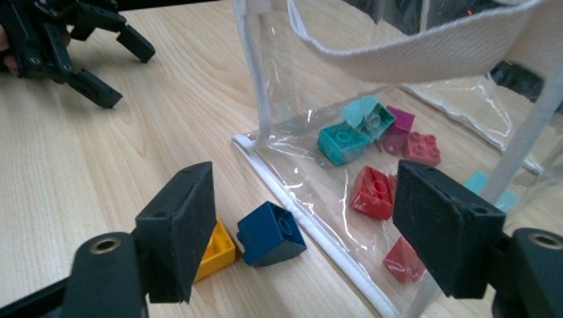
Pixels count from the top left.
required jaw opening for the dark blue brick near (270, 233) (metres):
0.04
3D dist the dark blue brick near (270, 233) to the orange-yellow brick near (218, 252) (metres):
0.03
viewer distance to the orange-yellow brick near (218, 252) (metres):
0.18
